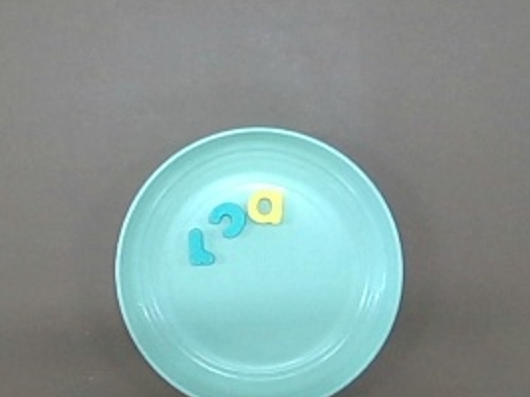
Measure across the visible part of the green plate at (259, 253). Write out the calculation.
Physical span ≈ 19.7 cm
Edges: (116, 270), (401, 270)
Apparent span = 401 − 116 = 285 px
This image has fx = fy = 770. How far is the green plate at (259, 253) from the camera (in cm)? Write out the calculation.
Distance = focal length × physical span / apparent span = 770 × 19.7 / 285 = 53.2 cm
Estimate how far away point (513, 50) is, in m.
0.552
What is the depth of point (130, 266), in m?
0.538
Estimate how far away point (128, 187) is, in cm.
55.9
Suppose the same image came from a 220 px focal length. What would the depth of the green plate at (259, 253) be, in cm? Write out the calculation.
Distance = focal length × physical span / apparent span = 220 × 19.7 / 285 = 15.2 cm
